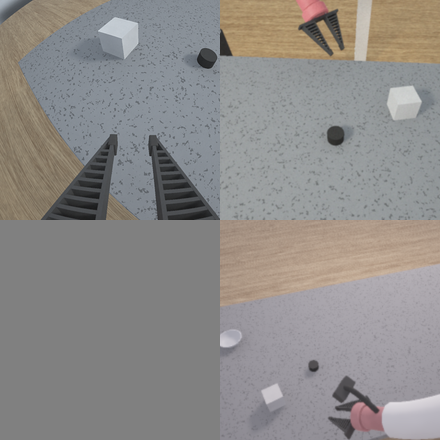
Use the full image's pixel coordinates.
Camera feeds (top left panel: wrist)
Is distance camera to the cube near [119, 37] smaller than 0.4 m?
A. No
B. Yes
B
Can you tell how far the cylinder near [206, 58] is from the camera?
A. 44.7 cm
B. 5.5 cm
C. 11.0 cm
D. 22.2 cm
D
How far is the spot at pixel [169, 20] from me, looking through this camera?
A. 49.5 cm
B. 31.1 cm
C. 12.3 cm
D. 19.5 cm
B
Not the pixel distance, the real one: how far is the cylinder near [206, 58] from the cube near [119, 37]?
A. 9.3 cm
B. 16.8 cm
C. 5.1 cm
B
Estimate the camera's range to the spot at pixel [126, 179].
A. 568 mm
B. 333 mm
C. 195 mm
C
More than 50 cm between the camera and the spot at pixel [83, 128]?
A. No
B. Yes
A
